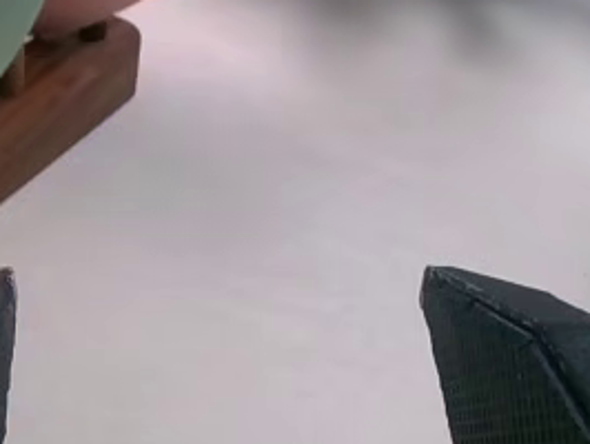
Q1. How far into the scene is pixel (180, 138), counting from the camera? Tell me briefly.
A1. Pixel (180, 138) appears at a camera distance of 0.240 m.

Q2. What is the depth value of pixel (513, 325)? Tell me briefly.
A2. In camera coordinates, pixel (513, 325) has a depth of 0.085 m.

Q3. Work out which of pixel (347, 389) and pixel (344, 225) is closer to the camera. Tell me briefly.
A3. Out of pixel (347, 389) and pixel (344, 225), closest to the camera is pixel (347, 389).

